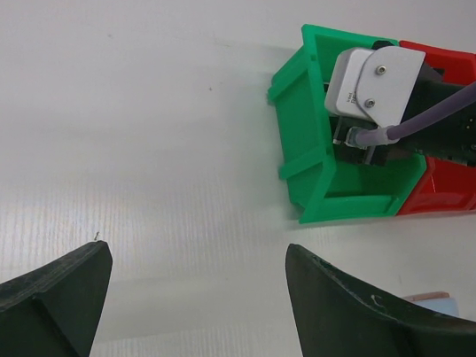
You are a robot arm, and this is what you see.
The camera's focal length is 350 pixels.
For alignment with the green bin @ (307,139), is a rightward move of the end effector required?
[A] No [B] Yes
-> B
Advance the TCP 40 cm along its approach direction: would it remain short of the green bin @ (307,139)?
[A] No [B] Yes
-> A
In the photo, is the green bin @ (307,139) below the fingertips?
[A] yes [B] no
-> B
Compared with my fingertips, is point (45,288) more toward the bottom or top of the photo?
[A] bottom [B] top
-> A
